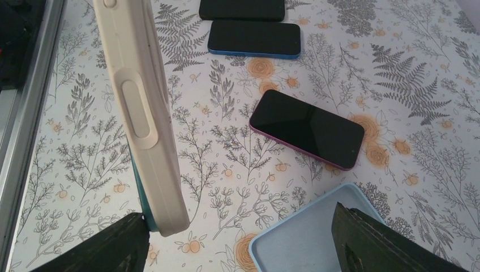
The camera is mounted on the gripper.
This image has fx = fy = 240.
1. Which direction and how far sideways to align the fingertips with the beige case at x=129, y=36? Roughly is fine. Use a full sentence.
With respect to the gripper tips, the lateral displacement of the beige case at x=129, y=36 is 4 centimetres to the left.
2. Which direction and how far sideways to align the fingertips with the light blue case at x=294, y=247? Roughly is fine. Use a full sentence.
With respect to the gripper tips, the lateral displacement of the light blue case at x=294, y=247 is 5 centimetres to the right.
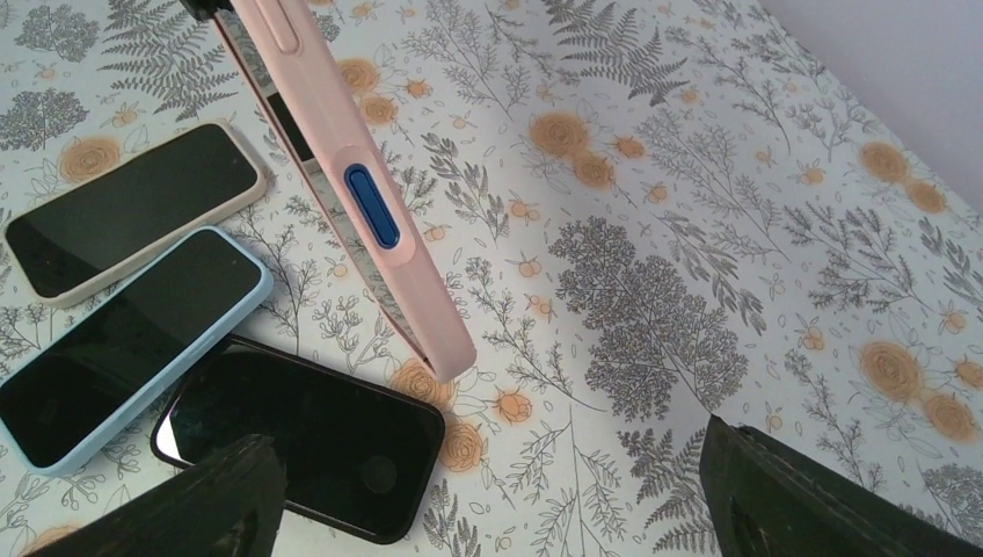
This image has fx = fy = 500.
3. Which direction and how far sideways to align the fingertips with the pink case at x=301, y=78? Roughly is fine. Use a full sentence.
With respect to the gripper tips, the lateral displacement of the pink case at x=301, y=78 is 4 centimetres to the left.
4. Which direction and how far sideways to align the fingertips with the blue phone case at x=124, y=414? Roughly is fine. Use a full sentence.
With respect to the gripper tips, the lateral displacement of the blue phone case at x=124, y=414 is 20 centimetres to the left.
